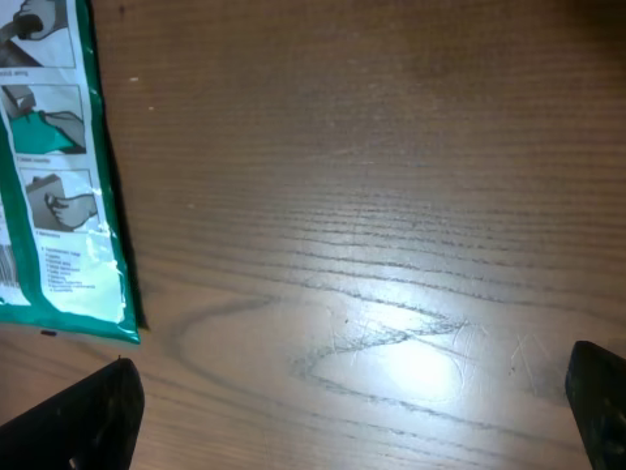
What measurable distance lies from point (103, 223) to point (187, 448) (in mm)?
178

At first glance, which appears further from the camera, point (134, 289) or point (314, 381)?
point (134, 289)

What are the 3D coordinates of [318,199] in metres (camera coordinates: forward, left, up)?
(0.225, -0.003, 0.019)

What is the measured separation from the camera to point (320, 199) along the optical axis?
0.23 meters

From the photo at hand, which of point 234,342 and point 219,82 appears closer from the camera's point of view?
point 219,82

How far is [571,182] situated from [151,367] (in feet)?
0.94

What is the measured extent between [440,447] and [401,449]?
0.02m

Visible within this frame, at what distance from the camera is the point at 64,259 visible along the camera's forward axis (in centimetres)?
28.1

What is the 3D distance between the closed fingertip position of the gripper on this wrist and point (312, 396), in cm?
18.4

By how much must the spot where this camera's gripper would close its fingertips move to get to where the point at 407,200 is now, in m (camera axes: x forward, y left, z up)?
(0.114, -0.041, 0.052)

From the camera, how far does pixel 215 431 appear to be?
1.002ft

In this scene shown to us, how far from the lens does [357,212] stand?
220 millimetres

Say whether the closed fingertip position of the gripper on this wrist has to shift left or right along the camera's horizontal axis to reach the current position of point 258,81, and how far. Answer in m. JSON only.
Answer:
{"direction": "left", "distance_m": 0.034}

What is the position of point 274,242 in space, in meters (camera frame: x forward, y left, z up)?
(0.243, 0.021, -0.004)

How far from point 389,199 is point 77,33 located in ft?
0.63

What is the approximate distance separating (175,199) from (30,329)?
0.19m

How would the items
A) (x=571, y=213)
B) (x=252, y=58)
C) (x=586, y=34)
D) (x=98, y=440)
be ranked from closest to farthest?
(x=98, y=440) < (x=586, y=34) < (x=571, y=213) < (x=252, y=58)

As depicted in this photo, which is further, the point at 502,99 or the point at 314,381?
the point at 314,381

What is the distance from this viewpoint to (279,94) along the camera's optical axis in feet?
0.71

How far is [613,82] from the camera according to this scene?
0.17 metres

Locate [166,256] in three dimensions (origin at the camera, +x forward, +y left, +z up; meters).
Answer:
(0.272, 0.091, -0.013)

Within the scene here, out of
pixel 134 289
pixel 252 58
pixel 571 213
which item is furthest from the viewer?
pixel 134 289

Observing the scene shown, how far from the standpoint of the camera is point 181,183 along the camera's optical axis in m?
0.25

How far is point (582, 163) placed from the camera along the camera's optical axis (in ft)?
0.58

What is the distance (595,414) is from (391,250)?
0.477ft

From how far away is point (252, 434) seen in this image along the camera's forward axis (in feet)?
0.97

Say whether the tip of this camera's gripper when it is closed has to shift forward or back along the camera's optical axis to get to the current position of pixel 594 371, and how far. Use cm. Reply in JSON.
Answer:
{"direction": "back", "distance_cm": 1.8}
